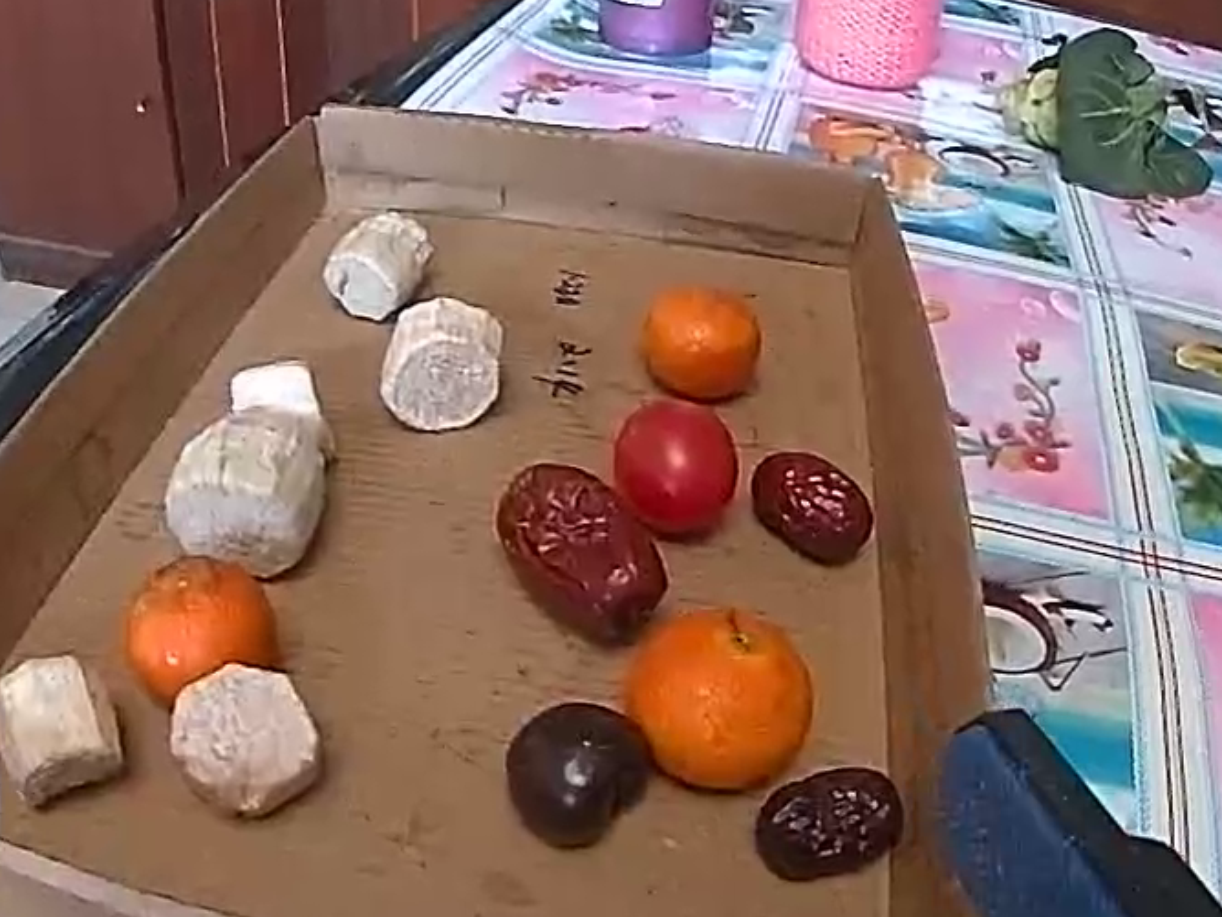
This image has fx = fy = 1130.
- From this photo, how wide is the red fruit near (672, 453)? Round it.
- Something like 3 centimeters.
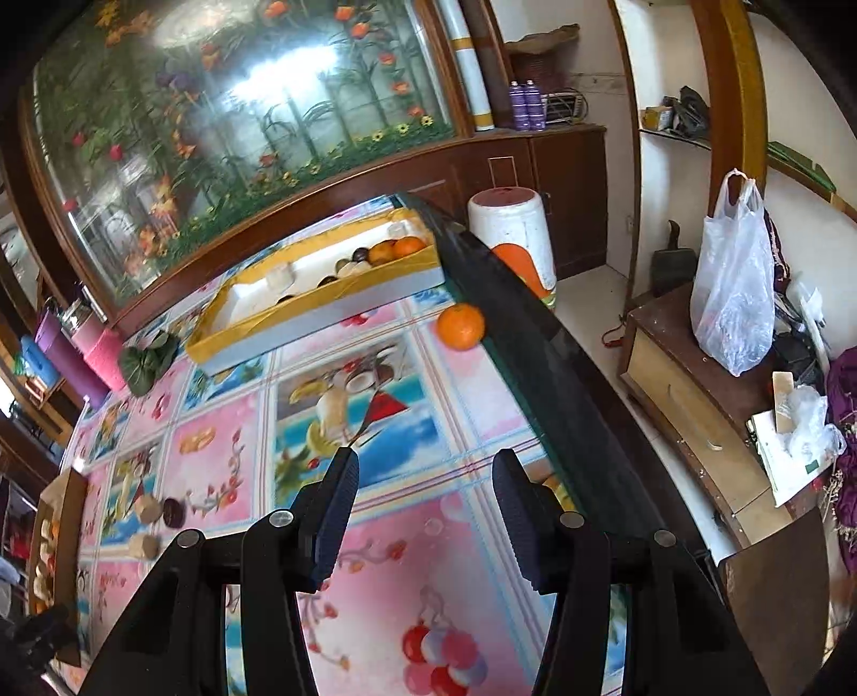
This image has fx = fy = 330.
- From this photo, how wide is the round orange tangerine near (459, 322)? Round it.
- Something like 4 centimeters.
